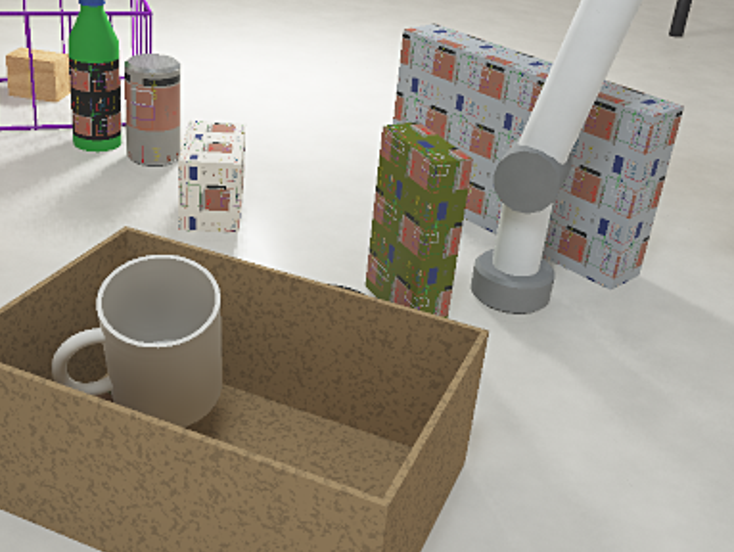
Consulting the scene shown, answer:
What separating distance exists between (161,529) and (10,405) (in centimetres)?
12.2

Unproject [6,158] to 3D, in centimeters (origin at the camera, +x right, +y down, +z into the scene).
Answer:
(-43.1, -14.1, 114.4)

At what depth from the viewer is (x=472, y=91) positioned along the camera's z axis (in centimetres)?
105.2

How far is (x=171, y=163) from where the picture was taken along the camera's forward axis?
46.22 inches

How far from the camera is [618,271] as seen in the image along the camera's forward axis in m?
0.990

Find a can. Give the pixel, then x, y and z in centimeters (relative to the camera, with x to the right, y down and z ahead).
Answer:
(154, 110), at (-24.9, -19.4, 112.4)

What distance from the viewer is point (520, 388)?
83.0 cm

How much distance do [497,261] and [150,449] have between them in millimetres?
467

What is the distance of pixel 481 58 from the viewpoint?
1.031m

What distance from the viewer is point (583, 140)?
0.970 meters

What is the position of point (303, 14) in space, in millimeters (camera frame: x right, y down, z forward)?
(-122, -504, 1856)

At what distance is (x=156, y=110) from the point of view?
1.124m

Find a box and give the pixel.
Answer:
(211,177)

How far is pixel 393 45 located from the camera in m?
1.725
